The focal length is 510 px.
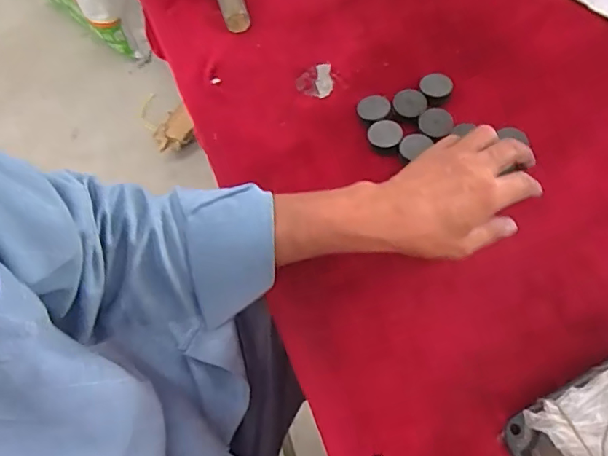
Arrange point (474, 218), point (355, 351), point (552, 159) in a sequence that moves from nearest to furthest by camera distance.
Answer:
point (474, 218)
point (355, 351)
point (552, 159)

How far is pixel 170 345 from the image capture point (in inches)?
22.06

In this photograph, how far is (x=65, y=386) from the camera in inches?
12.13

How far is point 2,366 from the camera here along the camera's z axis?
275mm

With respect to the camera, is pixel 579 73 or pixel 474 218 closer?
pixel 474 218

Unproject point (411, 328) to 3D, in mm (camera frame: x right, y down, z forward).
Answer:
(88, 80, 410)

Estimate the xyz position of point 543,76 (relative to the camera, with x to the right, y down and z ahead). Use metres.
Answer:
(0.249, -0.157, 0.492)

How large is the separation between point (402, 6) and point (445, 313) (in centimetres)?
35.6

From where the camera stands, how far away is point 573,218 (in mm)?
429

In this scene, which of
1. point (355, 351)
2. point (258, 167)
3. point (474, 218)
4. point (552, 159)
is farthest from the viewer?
point (258, 167)

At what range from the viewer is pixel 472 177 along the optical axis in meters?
0.37

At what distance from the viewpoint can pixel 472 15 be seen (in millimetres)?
535

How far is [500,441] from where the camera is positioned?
0.36m

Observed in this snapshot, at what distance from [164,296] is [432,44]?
1.212 ft

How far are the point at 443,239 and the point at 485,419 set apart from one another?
0.13 meters

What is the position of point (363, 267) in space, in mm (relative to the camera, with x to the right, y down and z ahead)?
(51, 32, 424)

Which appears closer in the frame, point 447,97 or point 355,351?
point 355,351

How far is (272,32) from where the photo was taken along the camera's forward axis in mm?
574

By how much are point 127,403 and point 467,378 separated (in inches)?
9.69

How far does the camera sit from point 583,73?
19.15 inches

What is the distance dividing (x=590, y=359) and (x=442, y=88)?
0.929ft

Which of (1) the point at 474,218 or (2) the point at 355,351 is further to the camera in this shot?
(2) the point at 355,351

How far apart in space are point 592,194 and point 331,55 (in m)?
0.30
